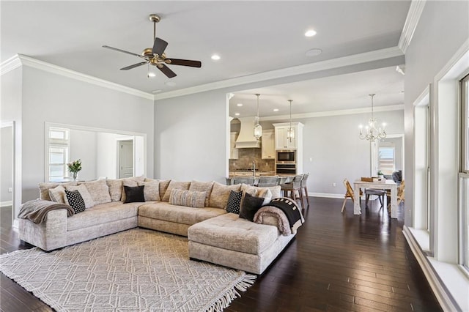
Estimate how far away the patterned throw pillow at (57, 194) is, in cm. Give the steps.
Endpoints: (59, 185), (59, 203)
Real size ~ 29.0 cm
Size in the image = 203 - 185 = 18 px
Focal length ~ 240 px
Distance = focal length * real size / size in the image = 240 * 29.0 / 18 = 386.7 cm
